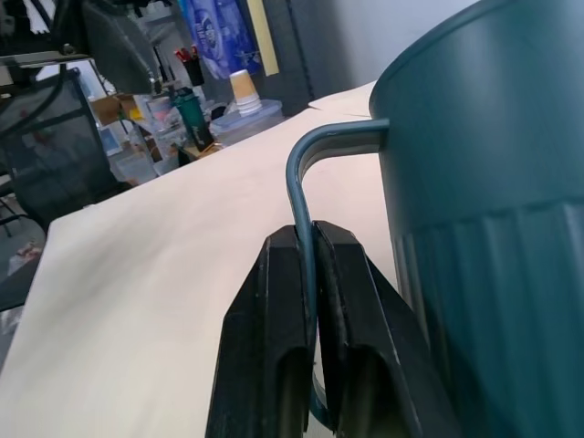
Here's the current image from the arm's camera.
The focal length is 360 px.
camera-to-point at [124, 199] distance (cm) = 50.1
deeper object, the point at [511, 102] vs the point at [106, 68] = point at [106, 68]
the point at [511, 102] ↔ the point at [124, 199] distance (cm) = 50.8
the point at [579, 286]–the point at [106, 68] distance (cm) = 17.3
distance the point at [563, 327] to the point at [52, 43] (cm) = 20.3
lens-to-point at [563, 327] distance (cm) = 6.2
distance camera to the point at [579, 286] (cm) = 6.1
